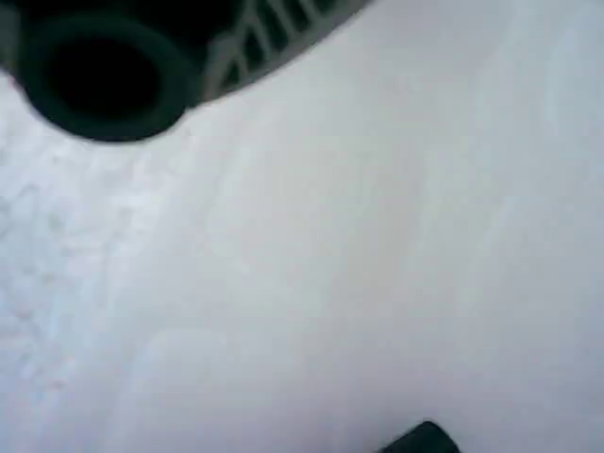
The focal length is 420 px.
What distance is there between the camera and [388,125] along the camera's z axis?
0.235 m

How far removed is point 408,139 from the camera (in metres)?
0.236

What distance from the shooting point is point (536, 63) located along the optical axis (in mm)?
229

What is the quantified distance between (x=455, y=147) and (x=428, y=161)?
0.016 m

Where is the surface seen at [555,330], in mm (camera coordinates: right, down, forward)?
(148, 63, 259)

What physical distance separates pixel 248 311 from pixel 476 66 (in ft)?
0.614

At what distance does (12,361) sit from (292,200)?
0.642 feet

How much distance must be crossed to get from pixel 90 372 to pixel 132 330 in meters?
0.038

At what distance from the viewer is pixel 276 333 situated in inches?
10.09

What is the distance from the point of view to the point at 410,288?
25.3 cm

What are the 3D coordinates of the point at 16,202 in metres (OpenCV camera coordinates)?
(-0.166, -0.014, 0.239)

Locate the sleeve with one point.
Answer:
(104, 81)

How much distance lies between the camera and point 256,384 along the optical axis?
262 mm

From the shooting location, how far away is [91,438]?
266 mm

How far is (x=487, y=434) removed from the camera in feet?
0.893
